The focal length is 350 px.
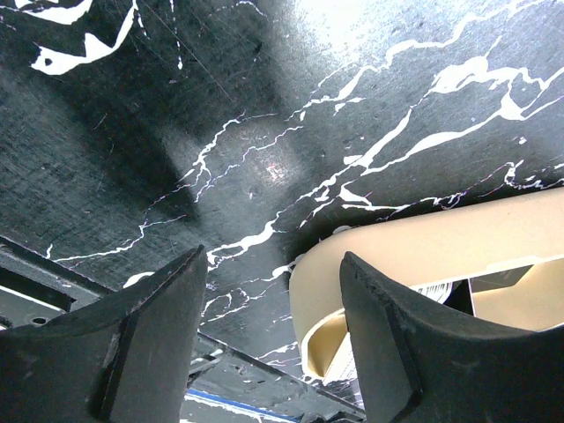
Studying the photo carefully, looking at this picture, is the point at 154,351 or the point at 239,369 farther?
the point at 239,369

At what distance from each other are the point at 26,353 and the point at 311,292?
0.12m

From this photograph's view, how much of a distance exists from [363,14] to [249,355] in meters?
0.24

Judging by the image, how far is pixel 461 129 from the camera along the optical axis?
14.5 cm

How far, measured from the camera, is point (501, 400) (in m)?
0.05

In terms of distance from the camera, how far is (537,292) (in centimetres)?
23.2

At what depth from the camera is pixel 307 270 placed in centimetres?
16.5

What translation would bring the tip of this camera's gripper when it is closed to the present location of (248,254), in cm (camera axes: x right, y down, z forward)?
(-1.2, 0.2, 2.8)

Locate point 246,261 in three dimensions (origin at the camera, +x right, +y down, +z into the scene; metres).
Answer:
(-0.015, 0.025, 0.181)

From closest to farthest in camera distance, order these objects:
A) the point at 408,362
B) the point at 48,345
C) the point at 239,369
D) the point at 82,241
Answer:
1. the point at 48,345
2. the point at 408,362
3. the point at 82,241
4. the point at 239,369

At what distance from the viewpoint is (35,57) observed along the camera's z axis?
9.6 cm

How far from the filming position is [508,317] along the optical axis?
0.23 metres

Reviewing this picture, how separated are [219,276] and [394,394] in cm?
12.1

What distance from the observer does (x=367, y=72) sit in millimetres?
119

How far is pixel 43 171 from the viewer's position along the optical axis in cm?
12.2

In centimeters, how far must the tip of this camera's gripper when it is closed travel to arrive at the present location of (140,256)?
6.4

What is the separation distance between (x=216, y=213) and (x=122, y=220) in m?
0.04

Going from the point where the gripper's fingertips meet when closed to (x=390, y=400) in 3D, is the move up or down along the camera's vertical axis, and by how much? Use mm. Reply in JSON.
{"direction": "down", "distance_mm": 26}

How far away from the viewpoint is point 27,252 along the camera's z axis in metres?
0.15

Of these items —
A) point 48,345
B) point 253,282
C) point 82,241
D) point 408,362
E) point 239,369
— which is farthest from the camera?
point 239,369

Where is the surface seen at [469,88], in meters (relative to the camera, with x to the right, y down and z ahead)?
(0.074, -0.048, 0.131)

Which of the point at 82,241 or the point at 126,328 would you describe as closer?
the point at 126,328

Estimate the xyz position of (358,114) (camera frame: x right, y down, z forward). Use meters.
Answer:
(0.031, -0.038, 0.130)

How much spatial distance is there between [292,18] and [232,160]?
5.4cm

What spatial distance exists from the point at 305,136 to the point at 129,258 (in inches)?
3.93

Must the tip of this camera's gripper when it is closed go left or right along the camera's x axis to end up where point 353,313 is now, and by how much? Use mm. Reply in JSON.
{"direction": "right", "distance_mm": 29}
